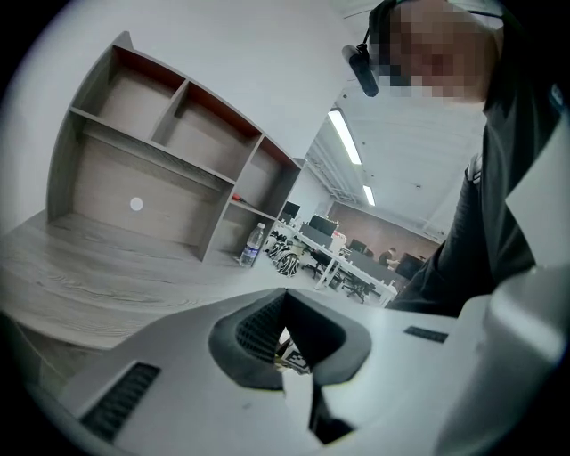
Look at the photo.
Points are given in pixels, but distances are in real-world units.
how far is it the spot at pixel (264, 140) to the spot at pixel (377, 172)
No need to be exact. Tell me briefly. roughly 346 cm
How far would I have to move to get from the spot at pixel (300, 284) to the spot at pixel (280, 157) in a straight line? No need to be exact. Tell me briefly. 226 cm or so.
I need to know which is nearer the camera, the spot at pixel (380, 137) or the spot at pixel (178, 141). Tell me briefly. The spot at pixel (178, 141) is closer to the camera.
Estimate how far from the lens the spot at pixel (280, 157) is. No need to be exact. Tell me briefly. It's 59 cm away.
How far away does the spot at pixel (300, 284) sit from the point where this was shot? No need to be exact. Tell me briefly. Depth: 235 cm.
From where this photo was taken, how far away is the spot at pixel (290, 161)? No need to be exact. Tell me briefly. Maybe 59 cm.
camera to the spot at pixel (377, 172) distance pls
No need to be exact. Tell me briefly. That's 281 cm.
